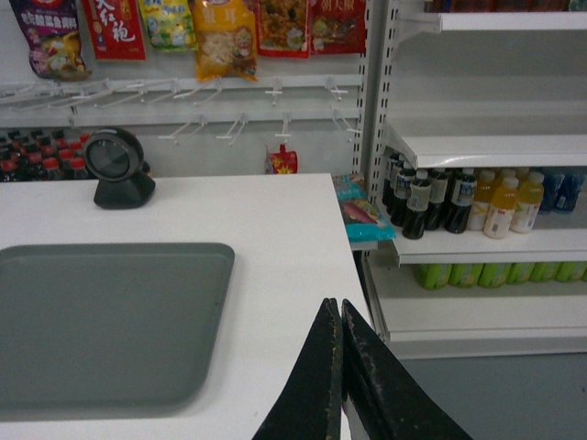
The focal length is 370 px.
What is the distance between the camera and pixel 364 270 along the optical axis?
4.547 ft

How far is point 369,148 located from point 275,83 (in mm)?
379

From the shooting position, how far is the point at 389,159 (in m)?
1.184

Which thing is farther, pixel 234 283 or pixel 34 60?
pixel 34 60

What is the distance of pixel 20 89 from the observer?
1.054 metres

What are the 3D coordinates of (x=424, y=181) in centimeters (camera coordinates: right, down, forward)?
(34.8, -12.5, 101.8)

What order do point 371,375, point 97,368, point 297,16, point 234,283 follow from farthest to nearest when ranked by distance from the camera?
point 297,16 > point 234,283 > point 97,368 > point 371,375

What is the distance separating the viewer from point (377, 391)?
6.8 cm

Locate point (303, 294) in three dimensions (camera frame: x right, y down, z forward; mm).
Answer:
(5, 86, 458)

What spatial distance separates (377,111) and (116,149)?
811 millimetres

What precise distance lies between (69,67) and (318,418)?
3.955 feet

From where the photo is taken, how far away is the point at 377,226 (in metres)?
0.989

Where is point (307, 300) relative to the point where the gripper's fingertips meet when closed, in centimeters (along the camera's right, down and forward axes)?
(0.2, 6.8, 34.9)

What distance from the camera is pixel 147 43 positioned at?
3.346 feet

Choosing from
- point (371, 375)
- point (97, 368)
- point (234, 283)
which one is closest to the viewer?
point (371, 375)

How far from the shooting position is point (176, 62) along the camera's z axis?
1052 mm

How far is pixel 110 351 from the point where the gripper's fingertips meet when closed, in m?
0.365

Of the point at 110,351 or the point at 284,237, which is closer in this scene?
the point at 110,351

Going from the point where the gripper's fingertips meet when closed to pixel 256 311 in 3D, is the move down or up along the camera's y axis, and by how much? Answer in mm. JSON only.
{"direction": "down", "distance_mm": 78}

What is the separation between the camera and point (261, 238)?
22.35 inches

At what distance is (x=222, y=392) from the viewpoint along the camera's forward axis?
34.3 centimetres

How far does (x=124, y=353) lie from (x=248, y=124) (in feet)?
2.969

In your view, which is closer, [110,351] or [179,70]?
[110,351]

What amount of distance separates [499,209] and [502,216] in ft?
0.076

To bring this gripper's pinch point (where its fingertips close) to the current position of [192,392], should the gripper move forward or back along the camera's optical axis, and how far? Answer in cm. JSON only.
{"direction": "forward", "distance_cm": 23.9}

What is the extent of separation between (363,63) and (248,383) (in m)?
0.999

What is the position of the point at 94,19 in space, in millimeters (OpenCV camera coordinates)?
(-536, -541, 957)
